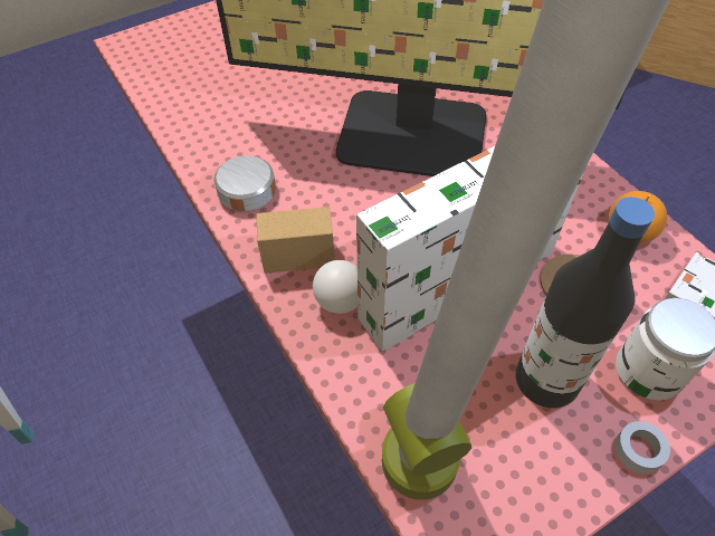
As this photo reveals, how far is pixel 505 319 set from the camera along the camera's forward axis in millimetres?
431

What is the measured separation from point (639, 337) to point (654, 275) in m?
0.18

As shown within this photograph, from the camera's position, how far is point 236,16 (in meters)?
0.88

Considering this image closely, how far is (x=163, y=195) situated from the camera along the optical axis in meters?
2.08

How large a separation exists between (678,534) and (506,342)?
1007 mm

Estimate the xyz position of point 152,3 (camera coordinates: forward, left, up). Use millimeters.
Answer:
(186, 60, 77)

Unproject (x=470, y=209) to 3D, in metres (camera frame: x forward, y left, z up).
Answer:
(0.644, -0.115, 0.060)

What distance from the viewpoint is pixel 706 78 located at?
7.697ft

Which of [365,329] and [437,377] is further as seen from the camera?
[365,329]

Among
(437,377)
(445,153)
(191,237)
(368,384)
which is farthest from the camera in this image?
(191,237)

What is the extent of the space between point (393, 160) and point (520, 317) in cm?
31.0

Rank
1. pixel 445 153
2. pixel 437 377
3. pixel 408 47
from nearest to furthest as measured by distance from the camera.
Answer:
pixel 437 377 < pixel 408 47 < pixel 445 153

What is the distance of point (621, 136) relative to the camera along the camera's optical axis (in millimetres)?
2217

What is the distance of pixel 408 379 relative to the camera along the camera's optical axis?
753 mm

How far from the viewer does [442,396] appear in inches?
20.17

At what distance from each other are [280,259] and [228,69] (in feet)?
1.48

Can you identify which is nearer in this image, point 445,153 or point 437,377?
point 437,377

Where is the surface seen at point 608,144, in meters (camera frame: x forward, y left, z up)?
(2.195, -0.867, 0.427)

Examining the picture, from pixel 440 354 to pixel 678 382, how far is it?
364 mm

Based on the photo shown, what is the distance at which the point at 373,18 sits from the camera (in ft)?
2.77

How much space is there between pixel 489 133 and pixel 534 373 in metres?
0.45

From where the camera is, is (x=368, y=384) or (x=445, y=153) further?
(x=445, y=153)

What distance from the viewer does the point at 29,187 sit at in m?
2.10
